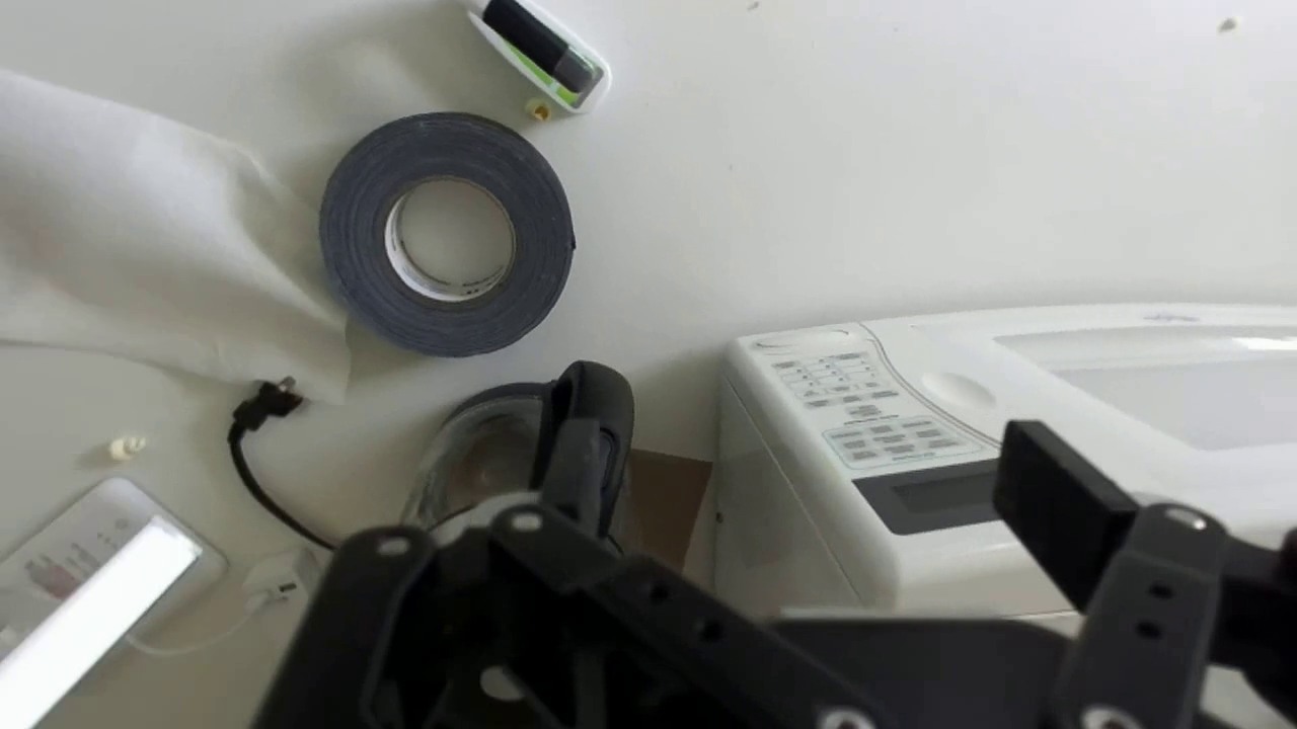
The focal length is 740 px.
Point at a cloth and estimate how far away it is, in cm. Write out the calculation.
Position in the image: (164, 269)
Edges: (147, 362), (192, 128)
Apparent size = √((192 - 147)² + (362 - 128)²) = 238 px
Actual size ≈ 15.7 cm
Distance = focal length · actual size / apparent size = 740 · 15.7 / 238 = 48.8 cm
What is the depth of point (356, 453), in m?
0.551
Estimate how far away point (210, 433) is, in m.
0.523
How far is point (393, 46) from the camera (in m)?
0.461
